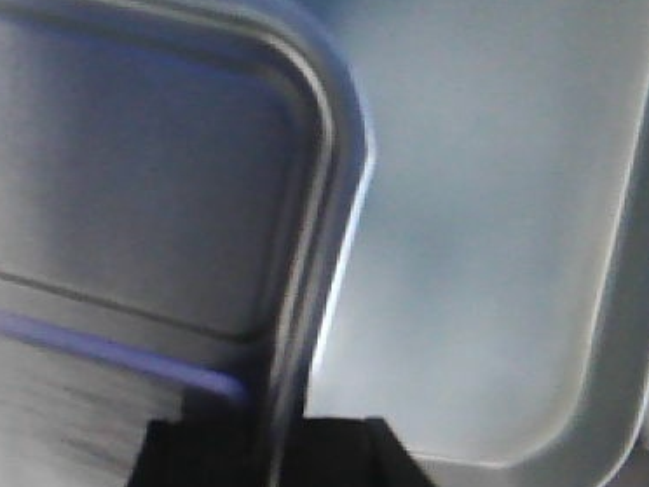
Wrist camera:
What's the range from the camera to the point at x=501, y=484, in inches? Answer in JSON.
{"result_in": 10.1}
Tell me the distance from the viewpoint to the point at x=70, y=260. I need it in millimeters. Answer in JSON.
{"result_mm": 124}
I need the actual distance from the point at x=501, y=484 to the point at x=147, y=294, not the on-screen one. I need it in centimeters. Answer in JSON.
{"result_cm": 16.6}
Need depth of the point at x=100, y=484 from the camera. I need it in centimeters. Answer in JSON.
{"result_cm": 12.7}
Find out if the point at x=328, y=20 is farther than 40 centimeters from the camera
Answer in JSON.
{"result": false}
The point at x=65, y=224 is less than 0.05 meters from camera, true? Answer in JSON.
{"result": false}
